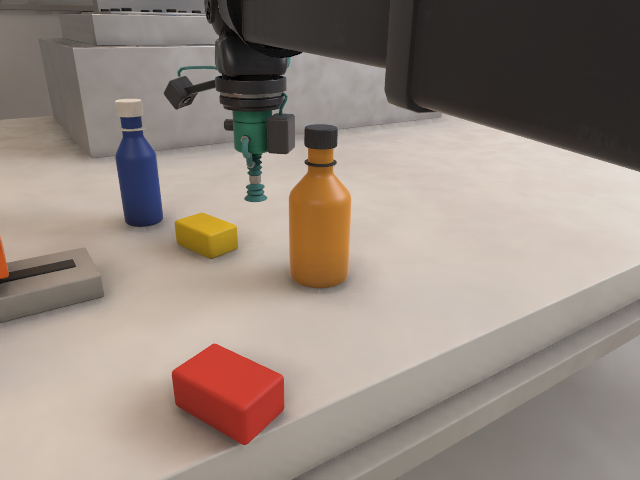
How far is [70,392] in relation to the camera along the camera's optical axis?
327mm

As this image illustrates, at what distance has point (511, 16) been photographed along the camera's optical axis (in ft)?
0.384

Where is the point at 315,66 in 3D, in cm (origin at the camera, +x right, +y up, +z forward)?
(-0.9, 36.2, 105.1)

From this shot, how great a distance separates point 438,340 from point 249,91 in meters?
0.279

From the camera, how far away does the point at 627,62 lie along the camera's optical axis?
92 mm

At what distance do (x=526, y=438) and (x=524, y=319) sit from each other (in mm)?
1191

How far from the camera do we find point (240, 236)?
1.861 ft

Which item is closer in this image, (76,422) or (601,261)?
(76,422)

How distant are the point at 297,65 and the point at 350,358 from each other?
31.49 inches

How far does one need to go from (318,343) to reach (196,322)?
102 millimetres

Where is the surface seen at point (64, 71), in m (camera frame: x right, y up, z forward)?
(-0.466, 0.307, 0.920)

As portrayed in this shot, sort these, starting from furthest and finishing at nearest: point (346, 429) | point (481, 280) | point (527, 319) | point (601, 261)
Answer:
point (601, 261) → point (481, 280) → point (527, 319) → point (346, 429)

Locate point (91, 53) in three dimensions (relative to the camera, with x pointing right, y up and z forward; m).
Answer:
(-0.371, 0.303, 0.818)

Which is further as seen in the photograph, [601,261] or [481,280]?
[601,261]

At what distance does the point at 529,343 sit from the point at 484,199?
0.299 meters

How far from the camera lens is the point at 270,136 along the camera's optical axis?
50.0 cm

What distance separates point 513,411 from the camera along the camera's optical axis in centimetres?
152.4

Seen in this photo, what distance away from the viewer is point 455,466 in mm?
1332

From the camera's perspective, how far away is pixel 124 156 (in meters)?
0.554

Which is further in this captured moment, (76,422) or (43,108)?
(43,108)

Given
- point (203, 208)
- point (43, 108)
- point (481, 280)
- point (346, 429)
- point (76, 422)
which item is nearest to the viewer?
point (76, 422)

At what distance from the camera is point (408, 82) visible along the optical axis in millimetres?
160
